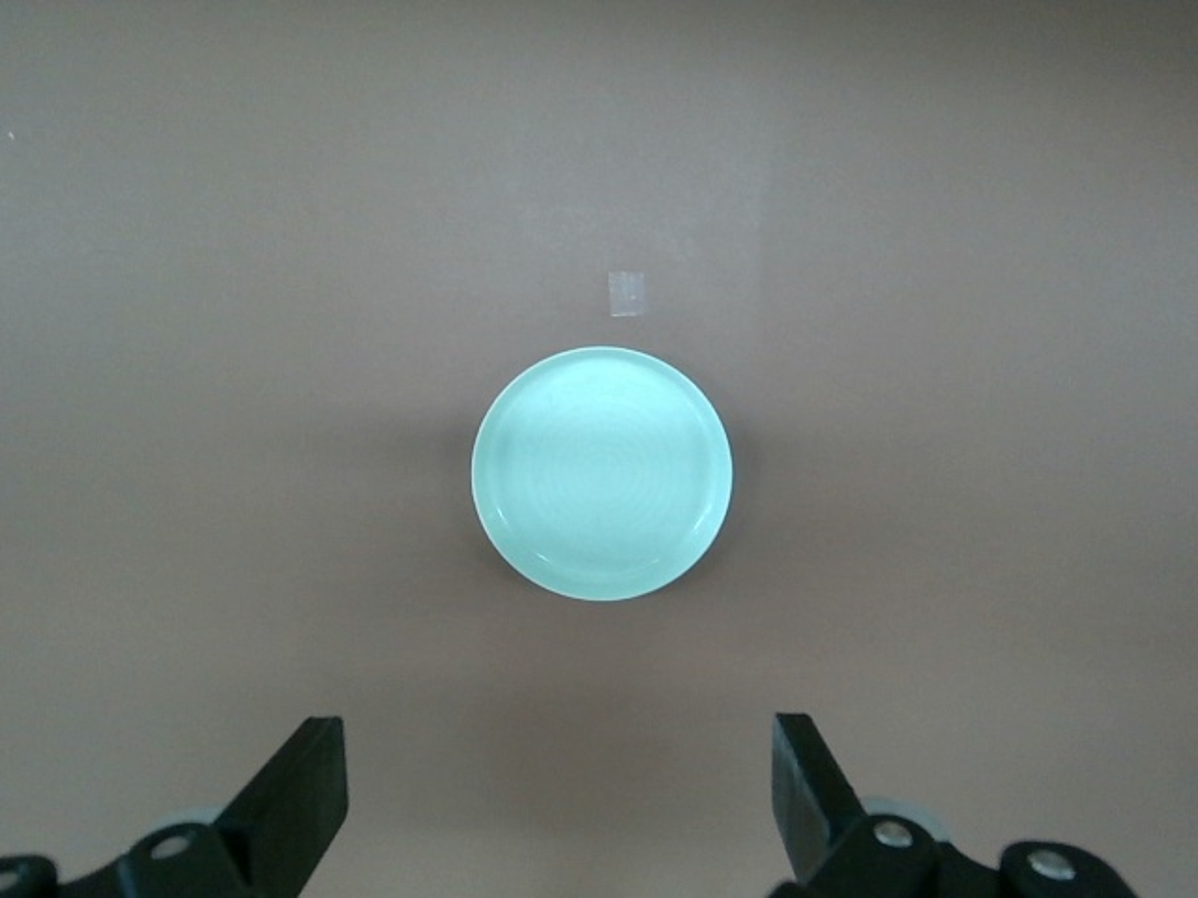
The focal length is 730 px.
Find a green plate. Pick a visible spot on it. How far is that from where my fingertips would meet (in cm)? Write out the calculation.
Where the fingertips would meet: at (559, 731), depth ≈ 16.4 cm
Green plate: at (601, 472), depth ≈ 52.7 cm
Ahead = object depth − fingertip depth = 52.7 − 16.4 = 36.3 cm
Right of the fingertips ≈ 0.8 cm
Down from the fingertips ≈ -5.1 cm
Distance = √(ahead² + right² + down²) = √(36.3² + 0.8² + (-5.1)²) = 36.7 cm
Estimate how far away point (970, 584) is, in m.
0.543
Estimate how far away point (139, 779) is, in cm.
57.4
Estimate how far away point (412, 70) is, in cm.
47.5
